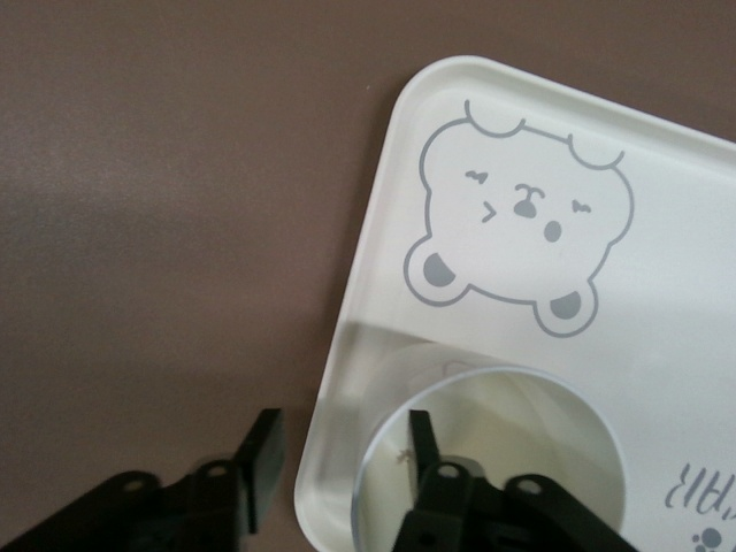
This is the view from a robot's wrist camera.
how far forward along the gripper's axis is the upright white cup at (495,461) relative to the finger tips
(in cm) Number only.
2.1

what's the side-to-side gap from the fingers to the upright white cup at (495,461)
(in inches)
right by 2.5

